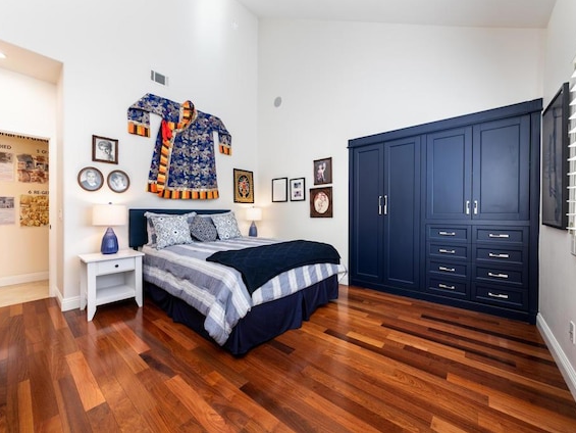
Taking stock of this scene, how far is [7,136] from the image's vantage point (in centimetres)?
347

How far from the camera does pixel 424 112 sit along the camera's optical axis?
3216 millimetres

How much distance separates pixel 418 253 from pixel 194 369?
9.11ft

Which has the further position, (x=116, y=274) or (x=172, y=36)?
(x=172, y=36)

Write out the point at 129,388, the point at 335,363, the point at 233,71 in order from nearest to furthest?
1. the point at 129,388
2. the point at 335,363
3. the point at 233,71

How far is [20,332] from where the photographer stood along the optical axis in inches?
85.9

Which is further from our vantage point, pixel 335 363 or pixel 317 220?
pixel 317 220

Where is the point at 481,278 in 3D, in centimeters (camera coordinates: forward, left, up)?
(285, -209, -67)

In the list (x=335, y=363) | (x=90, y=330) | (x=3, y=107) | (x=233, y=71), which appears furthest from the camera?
(x=233, y=71)

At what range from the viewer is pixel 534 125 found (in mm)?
2559

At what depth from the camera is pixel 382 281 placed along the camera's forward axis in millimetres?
3528

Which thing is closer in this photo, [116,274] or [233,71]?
[116,274]

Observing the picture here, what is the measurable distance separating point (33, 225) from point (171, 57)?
3.29 meters

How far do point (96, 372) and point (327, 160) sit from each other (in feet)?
11.8

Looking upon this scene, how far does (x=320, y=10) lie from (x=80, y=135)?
3.63 m

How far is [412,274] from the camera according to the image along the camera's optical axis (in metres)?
3.29

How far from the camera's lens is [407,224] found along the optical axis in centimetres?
333

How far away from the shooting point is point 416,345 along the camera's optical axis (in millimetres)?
2124

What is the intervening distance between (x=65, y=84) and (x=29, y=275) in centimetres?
290

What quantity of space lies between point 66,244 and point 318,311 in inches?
115

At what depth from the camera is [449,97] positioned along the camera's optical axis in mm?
3051

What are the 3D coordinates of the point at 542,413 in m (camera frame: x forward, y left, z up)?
(1.44, -1.38, -1.06)

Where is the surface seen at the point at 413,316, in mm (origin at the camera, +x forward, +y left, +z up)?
(2728, -1302, -1037)
